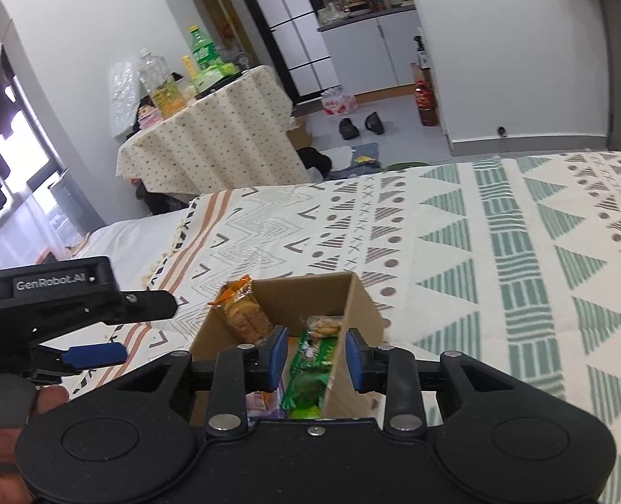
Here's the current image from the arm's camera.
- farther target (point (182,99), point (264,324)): Point (182,99)
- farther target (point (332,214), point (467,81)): Point (467,81)
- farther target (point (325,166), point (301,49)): Point (301,49)
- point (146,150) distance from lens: 29.4 in
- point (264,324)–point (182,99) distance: 28.4 in
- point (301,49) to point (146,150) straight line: 102.4 in
